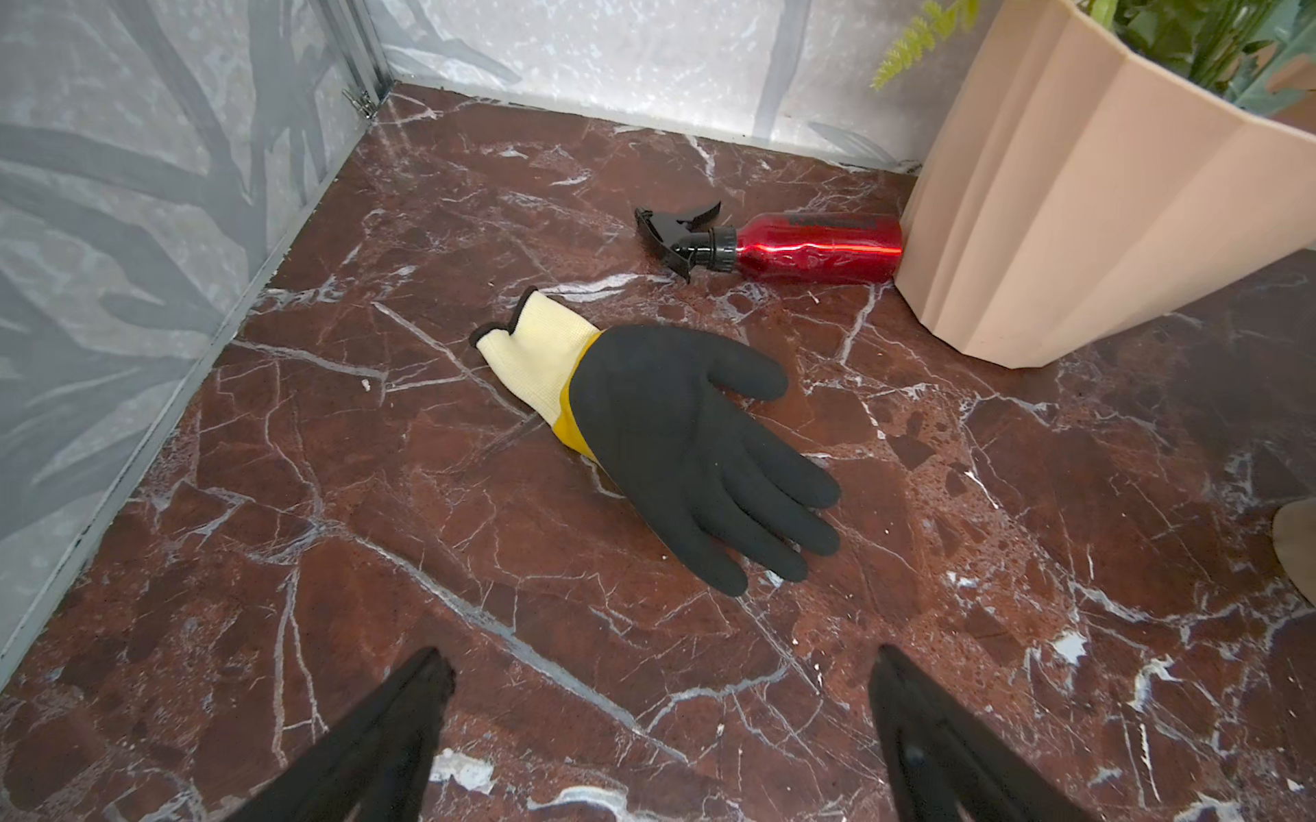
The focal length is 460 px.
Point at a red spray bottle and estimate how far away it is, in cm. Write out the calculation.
Location: (783, 246)
Edge pixels: (648, 240), (902, 244)
Span in the image = √((902 − 648)² + (244 − 240)²) = 254 px
True span ≈ 18.1 cm
Depth = focal length × true span / span in the image = 460 × 18.1 / 254 = 32.8 cm
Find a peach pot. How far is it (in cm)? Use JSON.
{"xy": [1103, 192], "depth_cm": 21.6}
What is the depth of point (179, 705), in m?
0.221
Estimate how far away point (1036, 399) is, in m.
0.335
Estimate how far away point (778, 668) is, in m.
0.248
